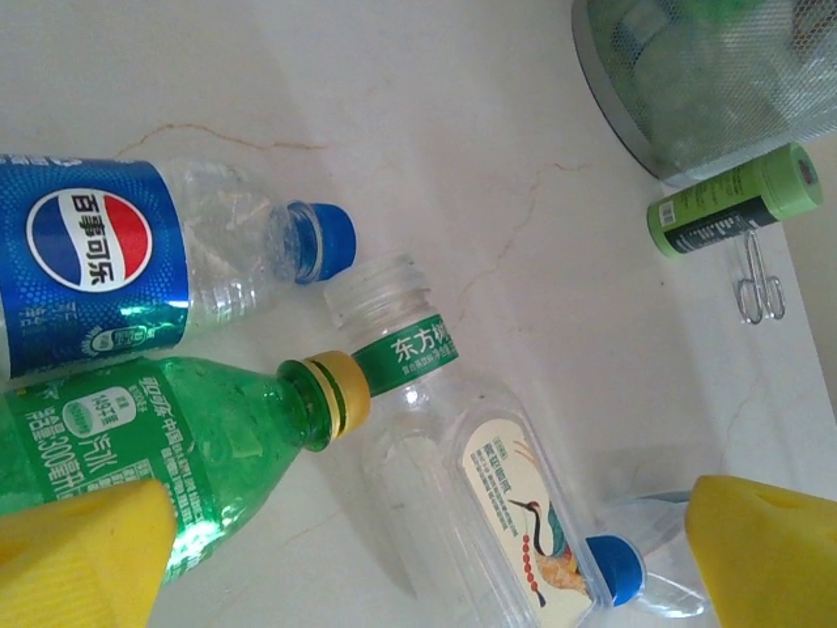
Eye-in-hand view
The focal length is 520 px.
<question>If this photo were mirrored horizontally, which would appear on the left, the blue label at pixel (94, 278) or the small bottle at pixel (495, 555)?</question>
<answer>the small bottle</answer>
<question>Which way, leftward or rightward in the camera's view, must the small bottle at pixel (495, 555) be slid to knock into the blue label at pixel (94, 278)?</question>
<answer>leftward</answer>
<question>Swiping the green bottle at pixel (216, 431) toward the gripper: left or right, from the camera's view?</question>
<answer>right</answer>
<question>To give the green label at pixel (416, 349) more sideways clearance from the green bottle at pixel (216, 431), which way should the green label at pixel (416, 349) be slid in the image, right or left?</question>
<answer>right</answer>
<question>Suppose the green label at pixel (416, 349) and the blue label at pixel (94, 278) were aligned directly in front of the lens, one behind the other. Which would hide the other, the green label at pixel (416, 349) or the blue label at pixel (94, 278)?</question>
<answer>the blue label</answer>
